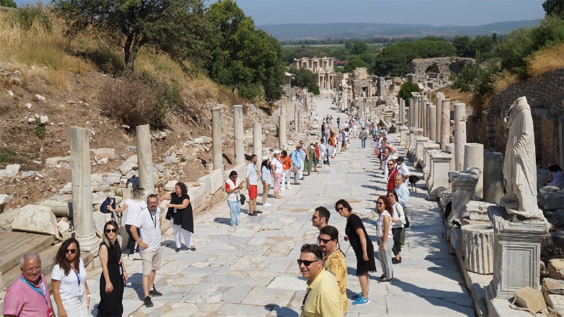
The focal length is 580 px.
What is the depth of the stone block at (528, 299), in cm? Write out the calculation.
Edges: (515, 294), (546, 305)
Real span ≈ 37.3 cm
Span in pixels = √((546 - 515)² + (305 - 294)²) = 33 px
Depth = focal length · real span / span in pixels = 580 · 37.3 / 33 = 655.6 cm
